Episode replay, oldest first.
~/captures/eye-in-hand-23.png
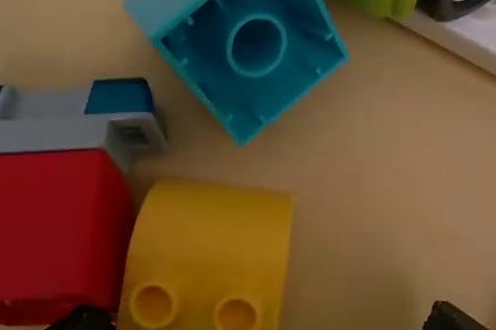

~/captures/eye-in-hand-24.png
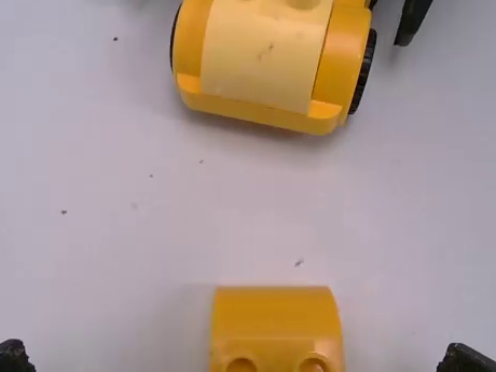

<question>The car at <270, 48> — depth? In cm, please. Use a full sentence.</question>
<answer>In camera coordinates, the car at <270, 48> has a depth of 11.5 cm.</answer>
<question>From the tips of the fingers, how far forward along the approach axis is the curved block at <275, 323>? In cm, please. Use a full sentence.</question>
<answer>Depth-wise, along the approach, the curved block at <275, 323> lies in front of the fingers by 1.0 cm.</answer>
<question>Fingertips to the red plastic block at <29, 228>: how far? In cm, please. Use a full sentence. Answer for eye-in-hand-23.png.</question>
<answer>The straight-line distance between the gripper tips and the red plastic block at <29, 228> is 5.1 cm.</answer>
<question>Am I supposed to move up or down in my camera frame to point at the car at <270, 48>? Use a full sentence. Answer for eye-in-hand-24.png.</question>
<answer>In the gripper's camera frame, the direction toward the car at <270, 48> is up.</answer>
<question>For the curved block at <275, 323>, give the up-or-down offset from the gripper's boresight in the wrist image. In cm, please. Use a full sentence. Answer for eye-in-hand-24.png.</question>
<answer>The TCP, moving up or down in the tool frame to center on the curved block at <275, 323>, needs to go 0.4 cm up.</answer>
